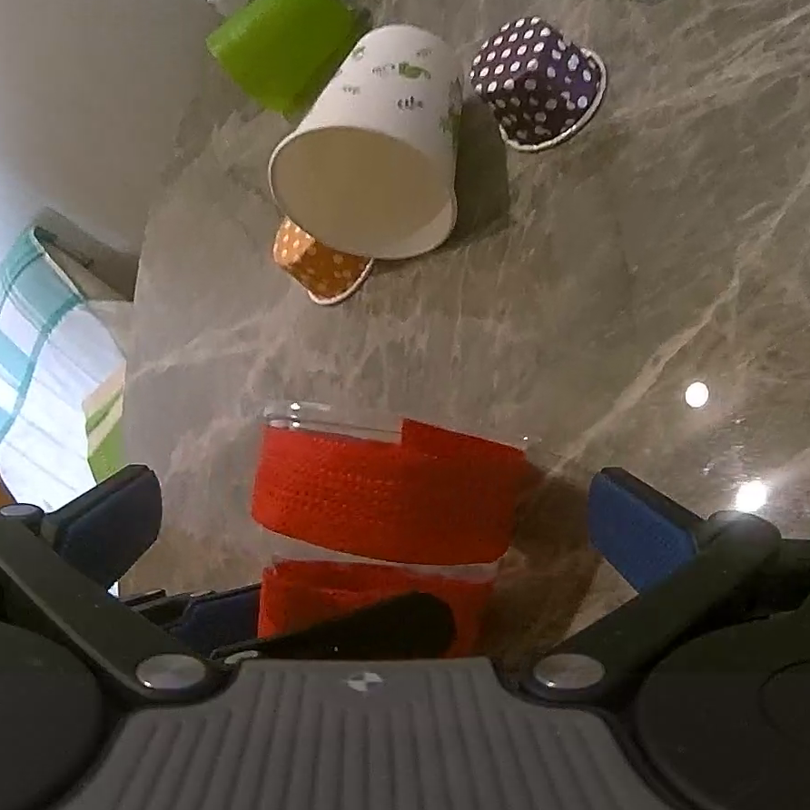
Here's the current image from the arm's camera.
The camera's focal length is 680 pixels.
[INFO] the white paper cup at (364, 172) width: 0.062 m
